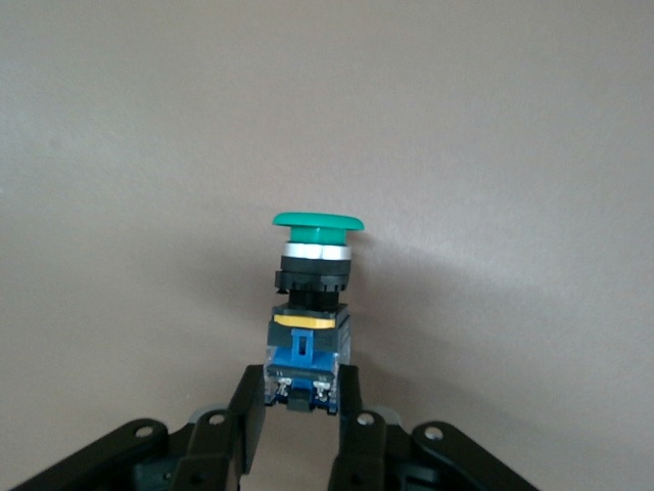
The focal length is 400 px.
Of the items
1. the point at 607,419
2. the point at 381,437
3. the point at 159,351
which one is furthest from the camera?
the point at 159,351

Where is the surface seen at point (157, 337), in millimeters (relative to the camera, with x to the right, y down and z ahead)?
(-95, 50, 217)

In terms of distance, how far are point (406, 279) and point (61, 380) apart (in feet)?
0.664

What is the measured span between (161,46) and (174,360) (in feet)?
0.581

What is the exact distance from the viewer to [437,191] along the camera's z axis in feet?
0.653

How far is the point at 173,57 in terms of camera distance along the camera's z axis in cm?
22.3

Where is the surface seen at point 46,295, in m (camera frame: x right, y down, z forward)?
(-0.165, 0.028, 0.228)

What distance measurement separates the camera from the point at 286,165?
0.211 metres

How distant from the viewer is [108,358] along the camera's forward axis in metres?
0.221

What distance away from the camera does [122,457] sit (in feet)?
0.327

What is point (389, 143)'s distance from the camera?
204 millimetres

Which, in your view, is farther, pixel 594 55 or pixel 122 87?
pixel 122 87

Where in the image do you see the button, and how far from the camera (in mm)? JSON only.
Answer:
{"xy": [312, 297], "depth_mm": 153}

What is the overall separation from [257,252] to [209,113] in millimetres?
82

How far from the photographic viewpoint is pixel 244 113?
21.5cm

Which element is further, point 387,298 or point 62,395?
point 62,395

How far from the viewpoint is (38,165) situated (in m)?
0.232

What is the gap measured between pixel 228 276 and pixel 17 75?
0.589ft
